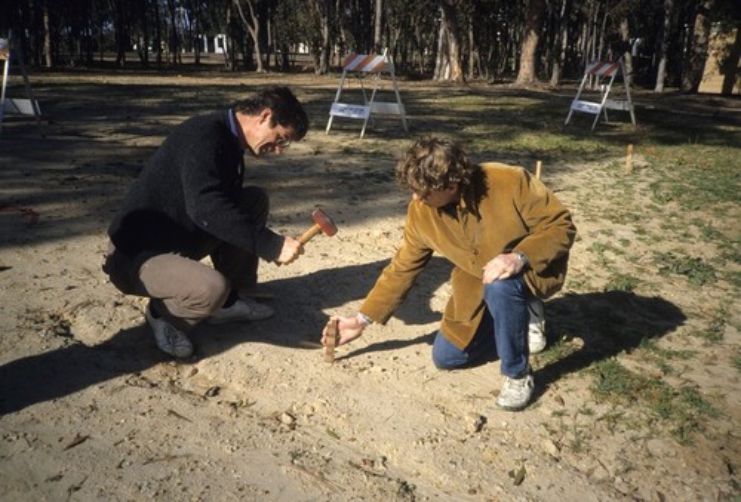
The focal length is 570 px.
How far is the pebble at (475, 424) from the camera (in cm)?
281.6
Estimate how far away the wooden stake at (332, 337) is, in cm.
309.8
